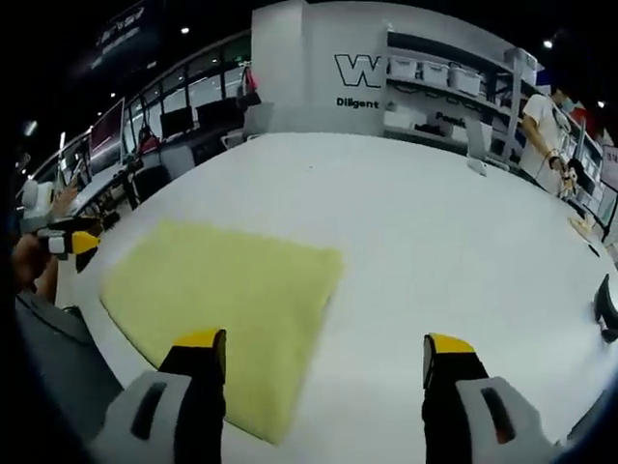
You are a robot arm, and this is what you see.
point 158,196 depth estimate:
46.4cm
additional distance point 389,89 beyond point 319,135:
94.9cm
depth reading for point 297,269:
24.3cm
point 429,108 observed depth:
189.2cm
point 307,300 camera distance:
20.7cm
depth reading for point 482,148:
134.6cm
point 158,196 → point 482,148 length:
235.3cm
